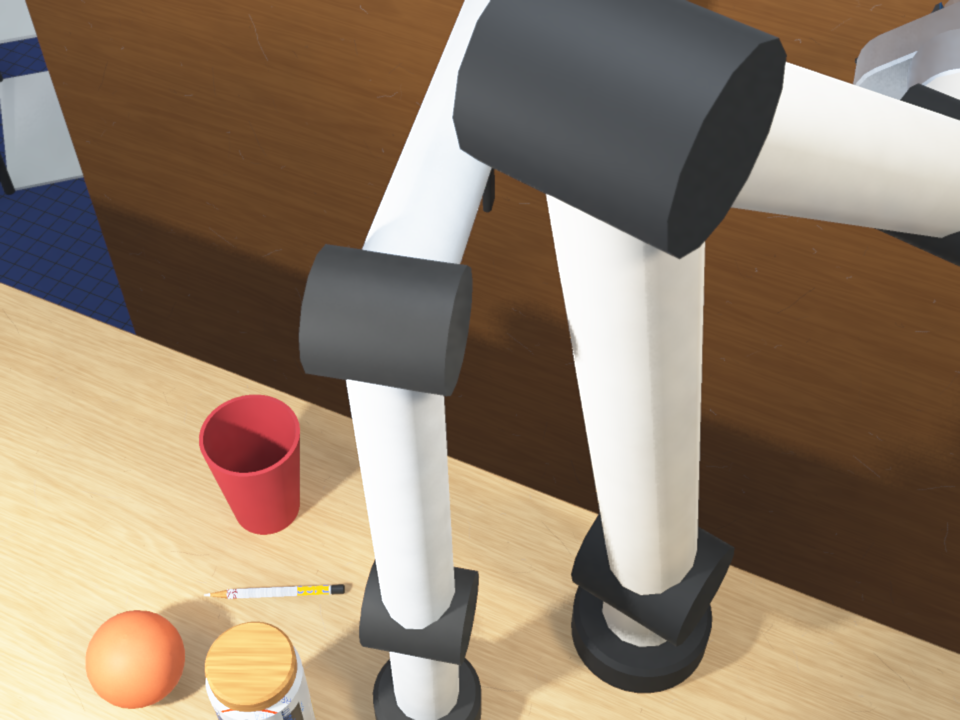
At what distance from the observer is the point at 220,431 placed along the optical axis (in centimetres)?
93.7

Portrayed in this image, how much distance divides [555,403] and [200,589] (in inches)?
23.29

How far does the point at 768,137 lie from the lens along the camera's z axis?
436 millimetres

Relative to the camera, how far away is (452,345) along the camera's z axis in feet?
1.71

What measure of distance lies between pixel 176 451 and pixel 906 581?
82.9 centimetres

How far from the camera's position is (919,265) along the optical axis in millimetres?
1066

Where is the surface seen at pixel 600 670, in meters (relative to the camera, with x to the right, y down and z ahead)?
(0.085, 0.218, 0.882)

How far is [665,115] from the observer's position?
37.1cm

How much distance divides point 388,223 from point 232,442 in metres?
0.45

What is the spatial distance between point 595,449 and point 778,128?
0.775ft

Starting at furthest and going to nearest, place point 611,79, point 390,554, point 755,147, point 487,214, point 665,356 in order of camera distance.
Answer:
1. point 487,214
2. point 390,554
3. point 665,356
4. point 755,147
5. point 611,79

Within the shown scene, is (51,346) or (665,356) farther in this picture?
(51,346)

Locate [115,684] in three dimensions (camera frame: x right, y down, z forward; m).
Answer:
(-0.243, 0.216, 0.838)

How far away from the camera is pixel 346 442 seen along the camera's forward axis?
102.6cm

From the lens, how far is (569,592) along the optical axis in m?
0.94

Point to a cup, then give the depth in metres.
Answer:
(254, 448), 0.971 metres

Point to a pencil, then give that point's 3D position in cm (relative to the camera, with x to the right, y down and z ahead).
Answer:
[280, 591], at (-14.8, 17.2, 93.2)

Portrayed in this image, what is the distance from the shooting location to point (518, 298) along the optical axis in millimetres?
1331

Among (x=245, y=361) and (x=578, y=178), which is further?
(x=245, y=361)
